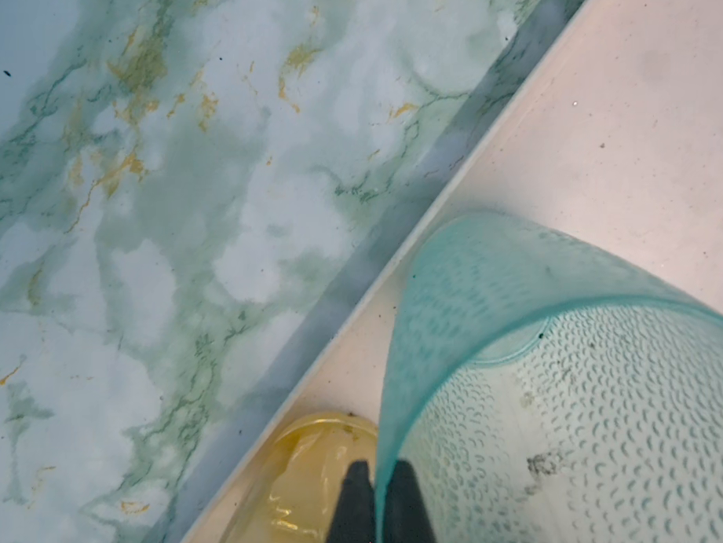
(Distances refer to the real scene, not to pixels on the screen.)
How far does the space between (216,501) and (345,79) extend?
16.3 cm

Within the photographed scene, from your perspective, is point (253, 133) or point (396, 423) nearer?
point (396, 423)

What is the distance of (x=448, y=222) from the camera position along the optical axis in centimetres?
19.5

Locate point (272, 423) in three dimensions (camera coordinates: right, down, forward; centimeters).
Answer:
(-3.4, 5.2, 21.0)

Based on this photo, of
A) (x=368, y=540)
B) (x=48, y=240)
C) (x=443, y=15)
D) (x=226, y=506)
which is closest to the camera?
(x=368, y=540)

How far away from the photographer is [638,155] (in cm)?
18.7

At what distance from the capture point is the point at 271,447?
22.5cm

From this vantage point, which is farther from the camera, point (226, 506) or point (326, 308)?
point (226, 506)

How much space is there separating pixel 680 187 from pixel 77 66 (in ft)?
0.744

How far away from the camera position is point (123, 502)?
240 millimetres

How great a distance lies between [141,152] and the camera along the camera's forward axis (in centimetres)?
19.8

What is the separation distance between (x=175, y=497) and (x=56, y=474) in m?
0.051

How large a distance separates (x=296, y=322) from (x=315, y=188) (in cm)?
5.1

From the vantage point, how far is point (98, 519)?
0.243 m

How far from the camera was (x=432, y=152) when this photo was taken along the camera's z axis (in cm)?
19.2

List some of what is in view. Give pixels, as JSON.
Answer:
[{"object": "tall teal glass", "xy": [627, 484]}]

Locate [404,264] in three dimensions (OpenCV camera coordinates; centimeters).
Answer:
(1.7, -0.4, 20.0)

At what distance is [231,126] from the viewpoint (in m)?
0.193
